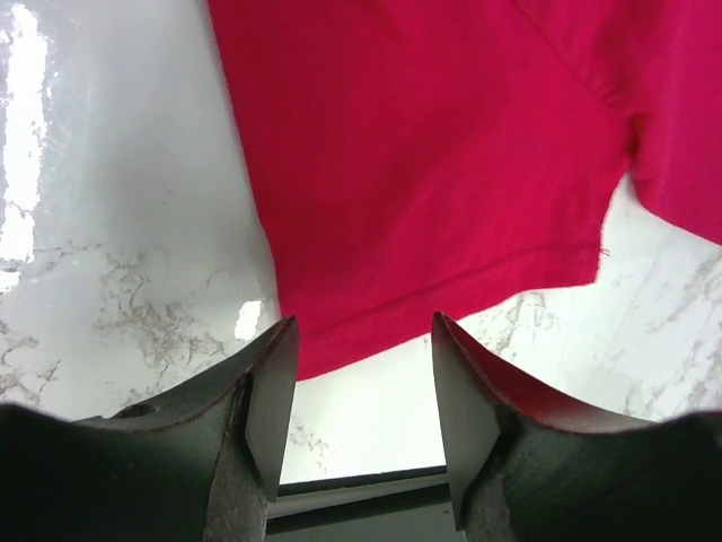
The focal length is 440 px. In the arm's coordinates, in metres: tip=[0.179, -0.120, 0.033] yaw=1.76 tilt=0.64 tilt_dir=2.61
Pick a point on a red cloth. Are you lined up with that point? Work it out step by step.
Red cloth: at (440, 147)
Spot straight below the gripper: (334, 297)
Error right in the picture ≈ 0.043 m
Error up in the picture ≈ 0.053 m
Picture right, in the arm's axes = (cos(yaw), sin(yaw)) = (cos(1.76), sin(1.76)) = (-0.188, 0.982)
Picture up, in the arm's axes = (-sin(yaw), cos(yaw)) = (-0.982, -0.188)
Move = error right × picture right + error up × picture up = 0.043 × (-0.188, 0.982) + 0.053 × (-0.982, -0.188) = (-0.060, 0.032) m
Goal = tip + move = (0.179, -0.120) + (-0.060, 0.032) = (0.119, -0.088) m
Distance to move = √((-0.060)² + 0.032²) = 0.068 m
Lined up (within 0.02 m)? 0.068 ≥ 0.02, so no
